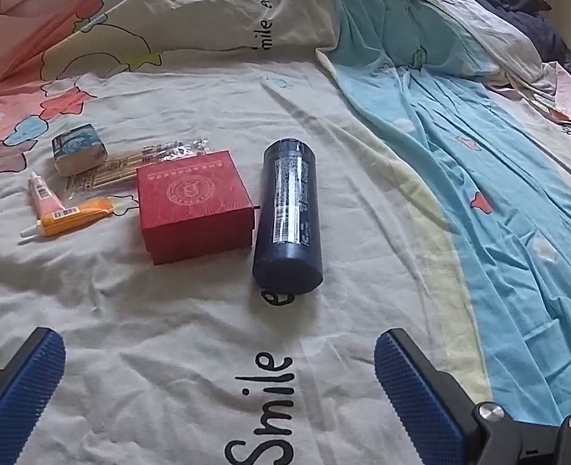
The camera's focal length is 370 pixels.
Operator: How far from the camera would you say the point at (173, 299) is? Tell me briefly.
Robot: Close to 21.5 centimetres.
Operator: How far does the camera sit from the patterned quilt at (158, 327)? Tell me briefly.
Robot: I'd say 20.1 centimetres.
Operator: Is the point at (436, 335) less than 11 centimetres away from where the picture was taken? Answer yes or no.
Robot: no
